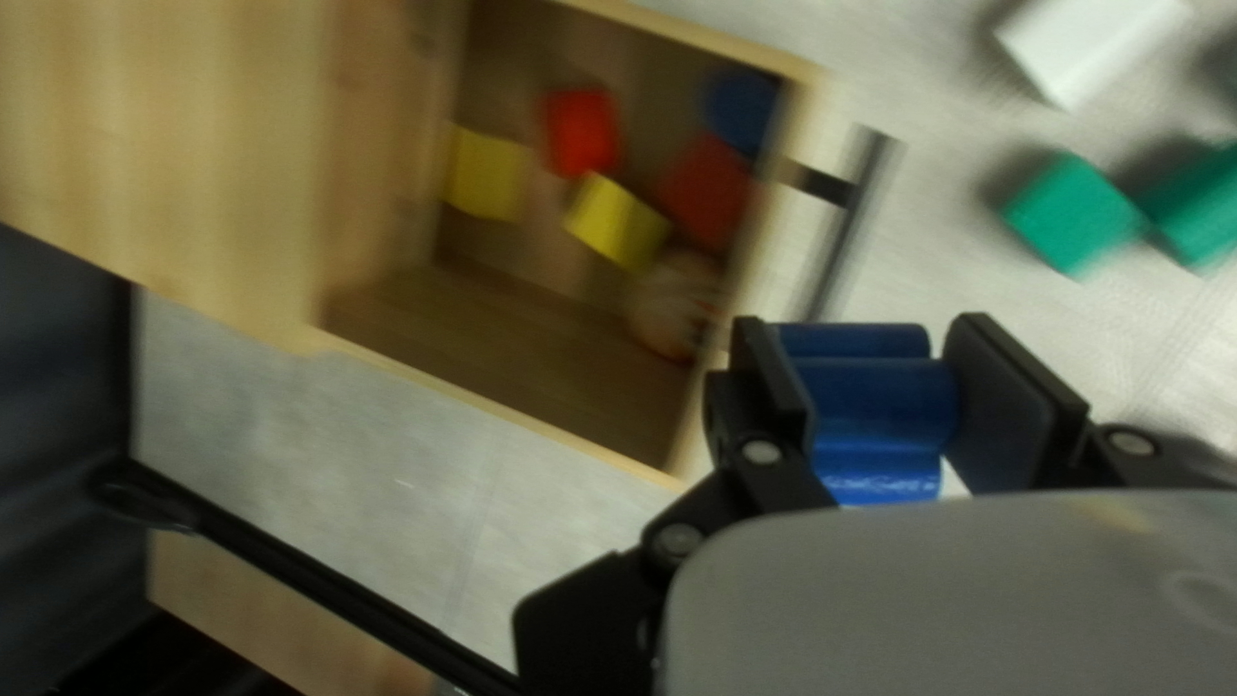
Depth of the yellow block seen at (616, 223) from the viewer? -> Roughly 14.6 in.
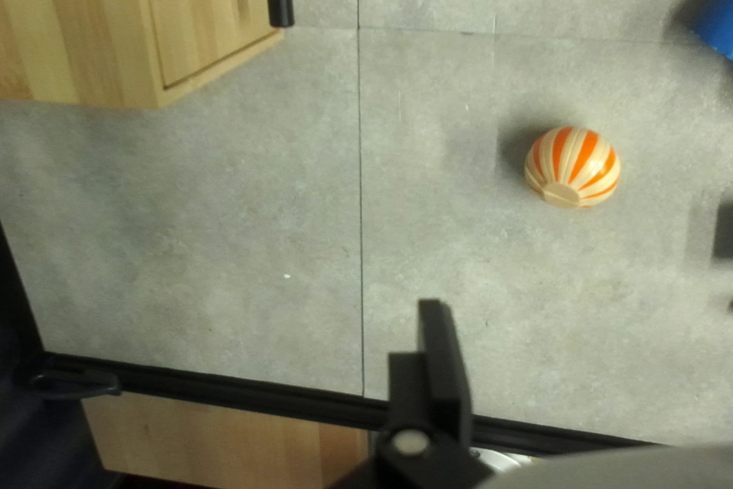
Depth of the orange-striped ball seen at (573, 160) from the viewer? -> Roughly 14.2 in.
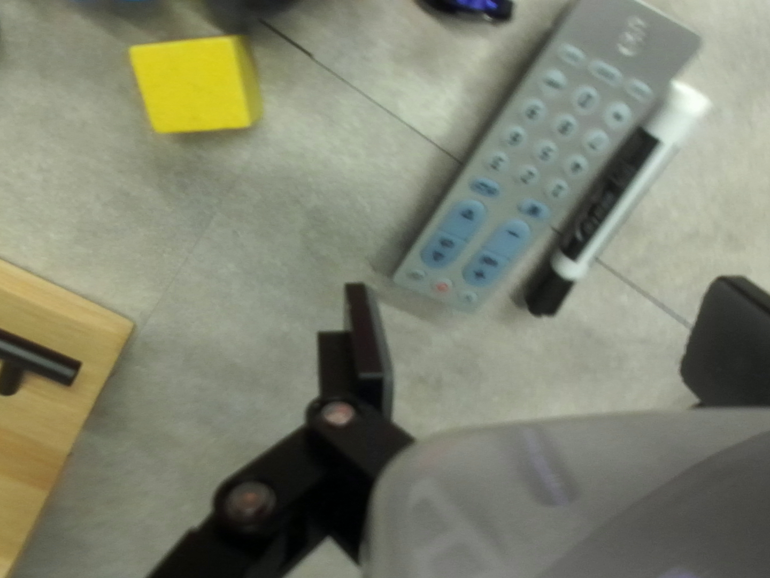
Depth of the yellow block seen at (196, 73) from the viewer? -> Roughly 8.5 in.
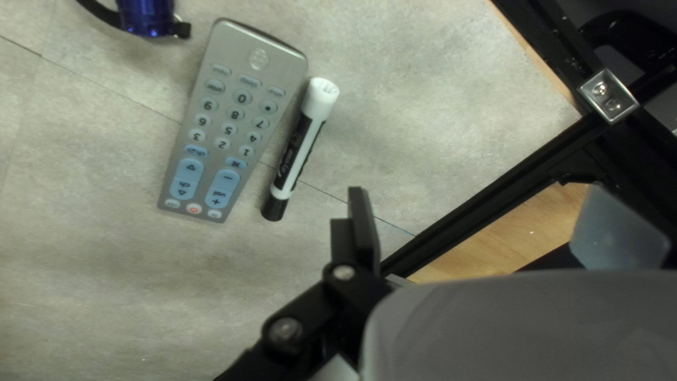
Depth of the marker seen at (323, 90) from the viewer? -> Roughly 8.5 in.
